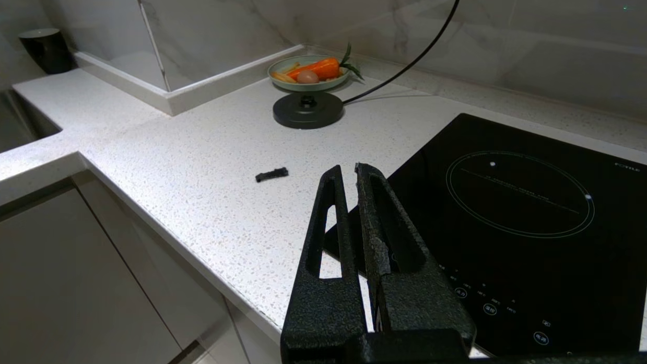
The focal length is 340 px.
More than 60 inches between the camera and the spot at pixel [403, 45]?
no
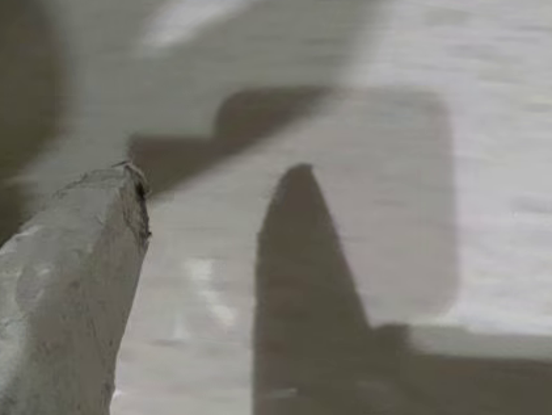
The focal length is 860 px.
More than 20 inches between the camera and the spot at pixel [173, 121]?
no
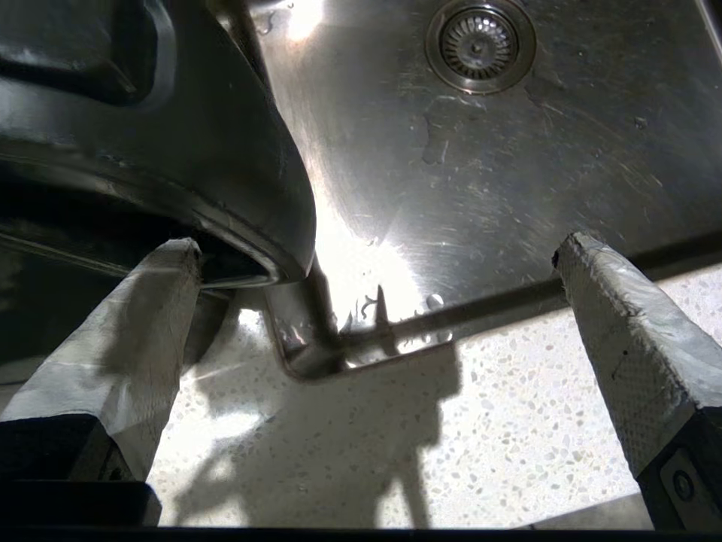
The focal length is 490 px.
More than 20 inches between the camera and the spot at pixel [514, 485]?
no
